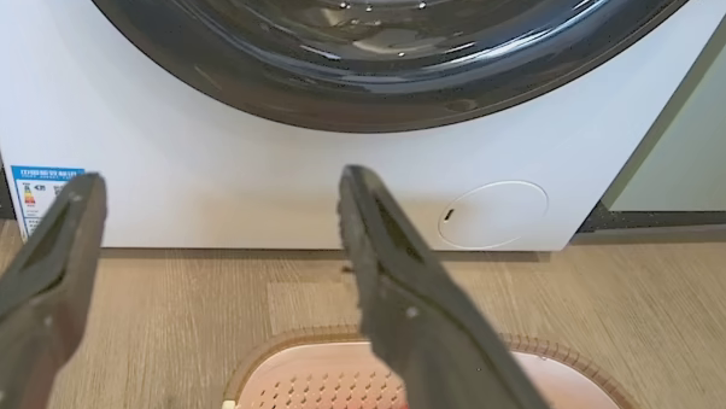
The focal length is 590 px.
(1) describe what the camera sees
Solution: Two dark gripper fingers reach toward the front of a white washing machine with a dark round door, with a pinkish perforated basket on the floor below.
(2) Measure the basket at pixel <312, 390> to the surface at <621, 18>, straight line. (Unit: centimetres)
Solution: 35.9
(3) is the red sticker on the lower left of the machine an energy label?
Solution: The sticker there is blue and white, not red, and it does look like an energy label.
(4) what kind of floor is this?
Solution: light brown wood-look floor
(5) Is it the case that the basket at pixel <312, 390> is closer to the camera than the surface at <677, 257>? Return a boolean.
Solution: true
